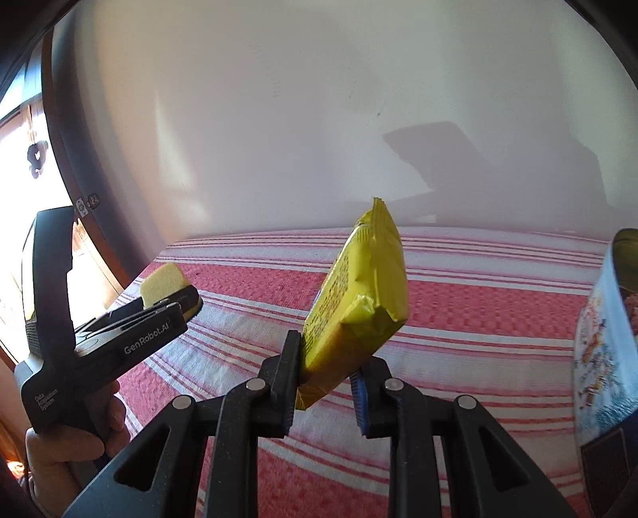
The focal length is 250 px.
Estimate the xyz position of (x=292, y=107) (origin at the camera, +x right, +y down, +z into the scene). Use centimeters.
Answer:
(-4.1, -22.9, 28.3)

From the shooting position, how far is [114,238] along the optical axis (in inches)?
25.46

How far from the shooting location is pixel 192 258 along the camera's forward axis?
37.0 cm

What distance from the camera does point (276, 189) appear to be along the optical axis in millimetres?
391

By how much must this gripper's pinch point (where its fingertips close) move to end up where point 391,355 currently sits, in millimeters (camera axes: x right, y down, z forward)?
(45, 18, 25)

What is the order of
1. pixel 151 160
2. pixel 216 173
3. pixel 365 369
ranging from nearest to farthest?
1. pixel 365 369
2. pixel 216 173
3. pixel 151 160

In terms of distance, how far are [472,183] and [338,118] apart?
18.7 cm

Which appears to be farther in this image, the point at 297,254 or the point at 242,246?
the point at 242,246

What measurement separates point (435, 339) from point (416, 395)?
0.093m

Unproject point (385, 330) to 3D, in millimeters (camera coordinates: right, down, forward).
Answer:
(17, 15, 64)

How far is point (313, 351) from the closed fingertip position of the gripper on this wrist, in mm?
44

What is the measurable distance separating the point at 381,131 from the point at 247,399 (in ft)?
0.994

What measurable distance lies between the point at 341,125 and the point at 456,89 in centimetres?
15.4

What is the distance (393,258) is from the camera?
0.075 meters

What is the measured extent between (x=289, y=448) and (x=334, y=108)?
0.346 meters

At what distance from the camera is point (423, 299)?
0.184 meters

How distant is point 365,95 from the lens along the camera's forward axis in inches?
9.30

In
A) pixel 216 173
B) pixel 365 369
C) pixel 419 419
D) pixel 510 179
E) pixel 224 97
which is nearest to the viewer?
pixel 419 419

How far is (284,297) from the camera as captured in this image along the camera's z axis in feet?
0.763

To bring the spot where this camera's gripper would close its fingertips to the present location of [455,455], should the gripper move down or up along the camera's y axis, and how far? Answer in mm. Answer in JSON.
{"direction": "down", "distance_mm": 19}

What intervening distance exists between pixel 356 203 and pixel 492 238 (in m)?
0.194

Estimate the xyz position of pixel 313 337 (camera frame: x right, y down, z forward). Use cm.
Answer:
(-0.3, 2.5, 9.3)

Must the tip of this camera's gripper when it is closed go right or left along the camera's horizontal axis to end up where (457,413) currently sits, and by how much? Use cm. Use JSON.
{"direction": "right", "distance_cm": 4.3}

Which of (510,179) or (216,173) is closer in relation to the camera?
(510,179)

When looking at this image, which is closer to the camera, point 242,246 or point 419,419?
point 419,419

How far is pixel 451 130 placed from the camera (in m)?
0.219

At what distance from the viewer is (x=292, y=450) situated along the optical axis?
117 mm
